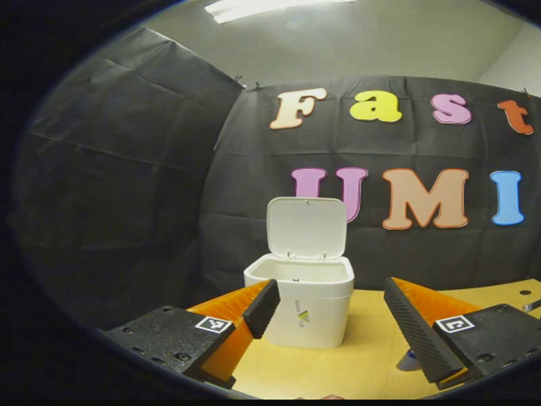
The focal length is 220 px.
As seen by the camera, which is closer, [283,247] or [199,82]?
[283,247]

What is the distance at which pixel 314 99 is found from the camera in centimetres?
89.0

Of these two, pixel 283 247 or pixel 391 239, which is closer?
pixel 283 247

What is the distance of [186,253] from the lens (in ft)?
3.098

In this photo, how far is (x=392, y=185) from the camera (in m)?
0.683

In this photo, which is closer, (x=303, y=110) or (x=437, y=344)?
(x=437, y=344)

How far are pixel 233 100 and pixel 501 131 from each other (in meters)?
1.390

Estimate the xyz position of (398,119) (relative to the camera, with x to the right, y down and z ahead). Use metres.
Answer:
(0.502, -0.397, 0.690)

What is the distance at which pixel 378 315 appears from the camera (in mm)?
530

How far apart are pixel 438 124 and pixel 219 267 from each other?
1.216 metres

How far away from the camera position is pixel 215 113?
1026 mm

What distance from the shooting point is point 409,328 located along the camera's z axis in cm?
7.4

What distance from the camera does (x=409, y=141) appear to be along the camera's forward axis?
658mm

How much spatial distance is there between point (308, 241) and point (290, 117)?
70.9 centimetres

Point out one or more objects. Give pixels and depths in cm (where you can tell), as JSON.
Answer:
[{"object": "can", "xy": [409, 358]}, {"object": "white bin", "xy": [308, 311], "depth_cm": 33.7}]

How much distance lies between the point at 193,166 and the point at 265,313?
3.140 ft

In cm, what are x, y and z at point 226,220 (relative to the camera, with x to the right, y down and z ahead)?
(-21.1, 9.0, 97.8)

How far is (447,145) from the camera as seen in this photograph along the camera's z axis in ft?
1.869
